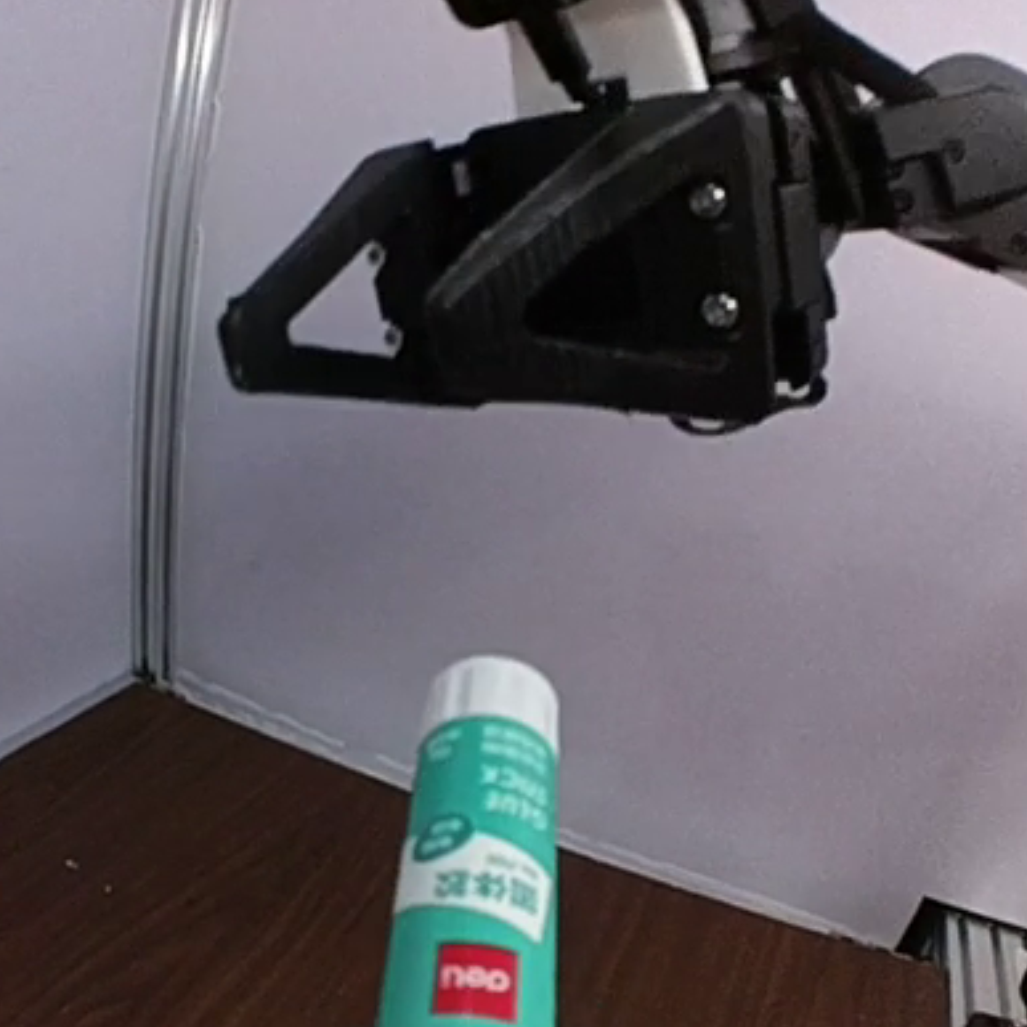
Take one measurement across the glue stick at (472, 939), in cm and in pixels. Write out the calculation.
Physical size: about 1.8 cm
Edge pixels: (390, 936), (554, 943)
Apparent size = sqrt((554 - 390)^2 + (943 - 936)^2) = 164 px
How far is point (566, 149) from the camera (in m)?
0.164
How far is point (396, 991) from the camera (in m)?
0.088
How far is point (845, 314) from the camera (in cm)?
50.8
